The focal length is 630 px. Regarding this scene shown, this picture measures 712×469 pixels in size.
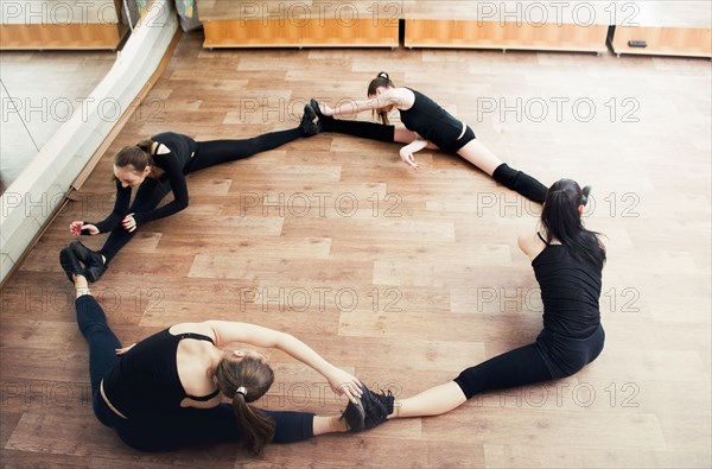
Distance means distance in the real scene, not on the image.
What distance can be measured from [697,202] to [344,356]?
191 cm

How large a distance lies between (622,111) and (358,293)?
2027 mm

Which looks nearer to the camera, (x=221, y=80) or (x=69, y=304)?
(x=69, y=304)

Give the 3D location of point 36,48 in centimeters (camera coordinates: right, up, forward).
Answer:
(-155, 91, 308)

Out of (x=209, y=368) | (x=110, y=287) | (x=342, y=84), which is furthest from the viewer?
(x=342, y=84)

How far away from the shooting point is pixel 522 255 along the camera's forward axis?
9.37 ft

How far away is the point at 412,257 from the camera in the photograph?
9.37 ft

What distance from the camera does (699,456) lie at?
85.0 inches

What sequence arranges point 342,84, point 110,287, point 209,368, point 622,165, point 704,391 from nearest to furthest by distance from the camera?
point 209,368 < point 704,391 < point 110,287 < point 622,165 < point 342,84

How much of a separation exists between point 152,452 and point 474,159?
2.04m

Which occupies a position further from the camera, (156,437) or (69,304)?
(69,304)

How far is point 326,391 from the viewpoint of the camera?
240 cm

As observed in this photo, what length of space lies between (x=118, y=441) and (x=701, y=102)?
3549 millimetres

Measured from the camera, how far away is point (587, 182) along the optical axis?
320 cm

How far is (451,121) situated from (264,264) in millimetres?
1211

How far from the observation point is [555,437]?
222 cm

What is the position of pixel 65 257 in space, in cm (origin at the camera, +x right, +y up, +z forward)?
(-124, -10, 270)

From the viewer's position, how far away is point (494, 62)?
13.4 ft

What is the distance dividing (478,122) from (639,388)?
176cm

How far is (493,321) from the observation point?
2.60 m

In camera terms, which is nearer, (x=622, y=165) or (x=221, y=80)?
(x=622, y=165)

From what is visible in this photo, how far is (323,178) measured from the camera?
3.28 metres

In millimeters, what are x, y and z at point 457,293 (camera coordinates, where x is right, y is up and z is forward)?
(432, -253, 2697)
